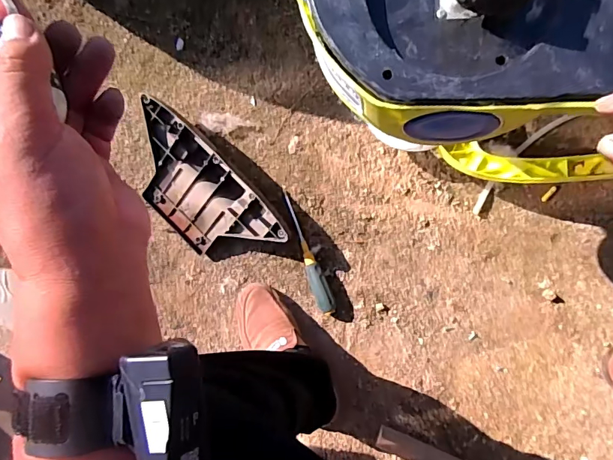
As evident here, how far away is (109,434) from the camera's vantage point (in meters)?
0.209

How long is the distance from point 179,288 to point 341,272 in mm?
289

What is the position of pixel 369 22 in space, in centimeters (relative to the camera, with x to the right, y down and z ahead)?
(4.8, -15.5, 33.9)

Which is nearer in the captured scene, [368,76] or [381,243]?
[368,76]

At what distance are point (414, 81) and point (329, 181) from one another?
43.9 centimetres

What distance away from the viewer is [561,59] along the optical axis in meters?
0.324

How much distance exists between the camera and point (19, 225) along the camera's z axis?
204 mm

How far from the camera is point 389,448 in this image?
704mm

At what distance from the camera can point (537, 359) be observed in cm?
71.0

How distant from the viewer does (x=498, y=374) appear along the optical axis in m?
0.716

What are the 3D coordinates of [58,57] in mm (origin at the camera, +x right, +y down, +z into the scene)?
(-139, -95, 251)

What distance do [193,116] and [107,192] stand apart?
0.593 meters

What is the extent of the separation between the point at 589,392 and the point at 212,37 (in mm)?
876

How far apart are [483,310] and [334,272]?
260mm

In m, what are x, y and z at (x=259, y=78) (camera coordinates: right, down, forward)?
(-0.082, -0.264, 0.786)

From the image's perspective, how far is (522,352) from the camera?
715 mm

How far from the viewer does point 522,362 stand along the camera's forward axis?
714mm

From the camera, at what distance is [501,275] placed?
73.0cm

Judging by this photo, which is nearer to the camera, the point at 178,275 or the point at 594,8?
the point at 594,8

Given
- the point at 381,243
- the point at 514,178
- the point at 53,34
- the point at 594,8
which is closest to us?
the point at 53,34

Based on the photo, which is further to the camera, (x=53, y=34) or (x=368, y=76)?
(x=368, y=76)

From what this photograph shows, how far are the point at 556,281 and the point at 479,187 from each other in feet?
0.658

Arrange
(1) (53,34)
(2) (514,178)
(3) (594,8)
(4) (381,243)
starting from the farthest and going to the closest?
1. (4) (381,243)
2. (2) (514,178)
3. (3) (594,8)
4. (1) (53,34)
